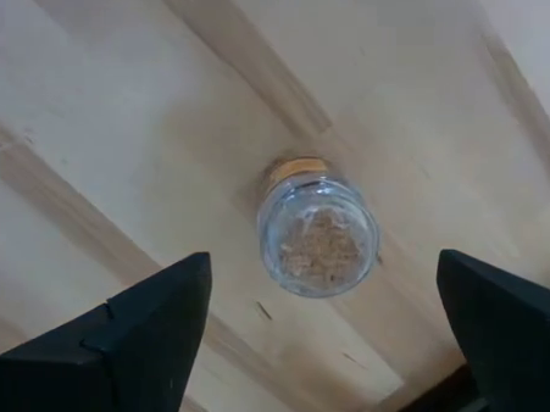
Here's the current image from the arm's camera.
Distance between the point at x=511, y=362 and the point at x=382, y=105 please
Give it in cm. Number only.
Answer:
11.6
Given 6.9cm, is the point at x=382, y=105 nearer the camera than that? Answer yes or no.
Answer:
No.
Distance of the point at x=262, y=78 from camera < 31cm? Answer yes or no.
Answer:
Yes.
